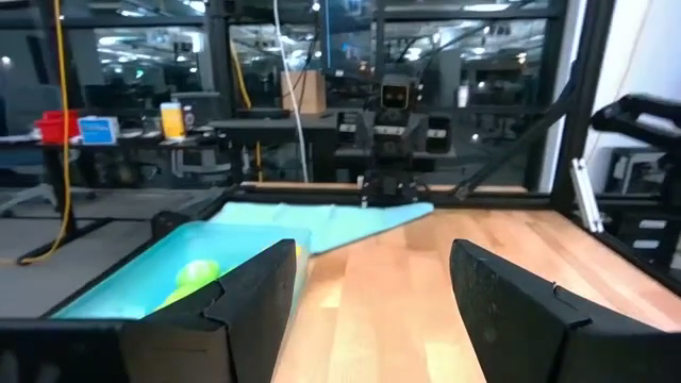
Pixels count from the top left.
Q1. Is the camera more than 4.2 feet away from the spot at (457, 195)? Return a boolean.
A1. false

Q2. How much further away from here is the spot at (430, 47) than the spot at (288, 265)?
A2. approximately 11.2 feet

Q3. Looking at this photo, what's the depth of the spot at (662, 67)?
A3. approximately 7.8 feet

